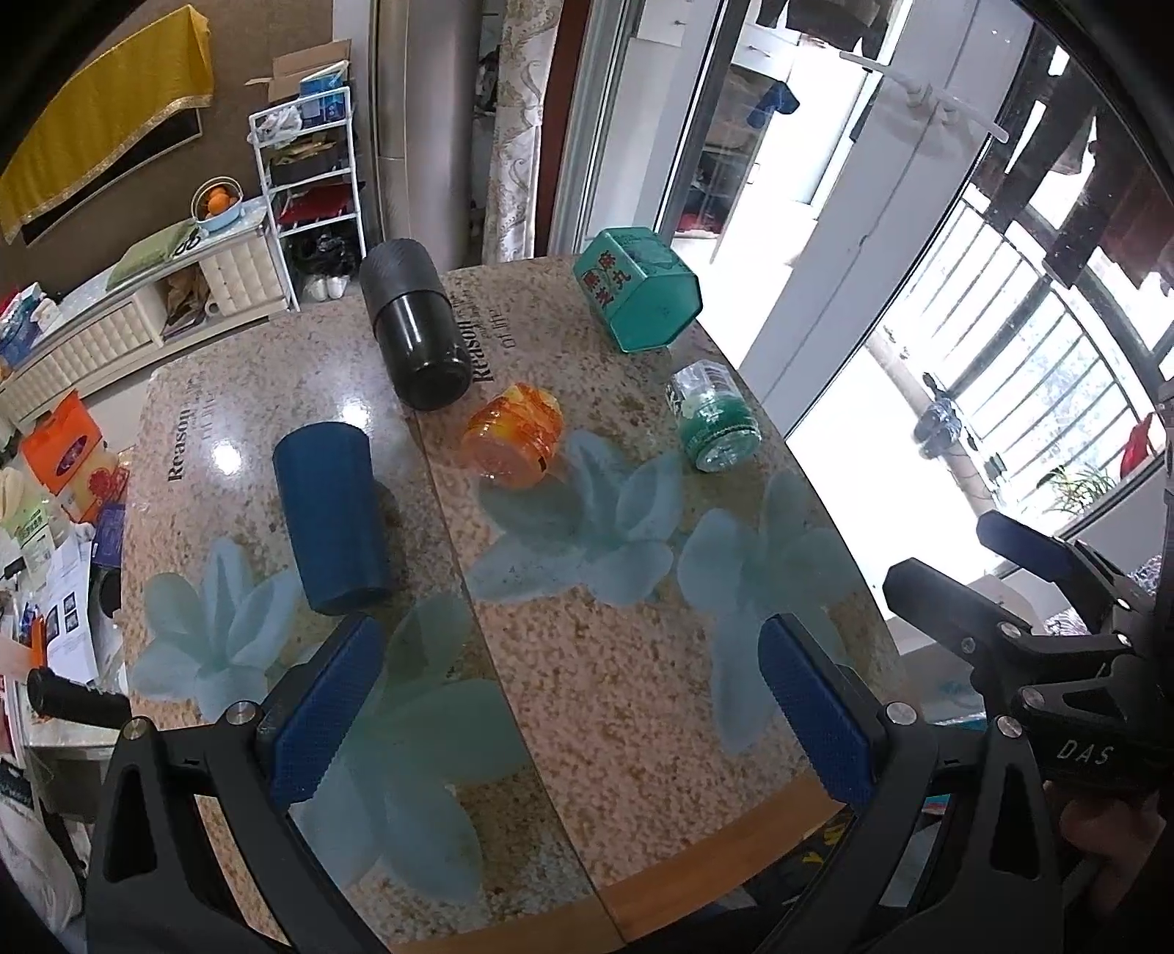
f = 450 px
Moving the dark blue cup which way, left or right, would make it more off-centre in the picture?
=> left
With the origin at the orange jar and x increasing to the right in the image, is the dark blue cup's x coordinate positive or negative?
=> negative
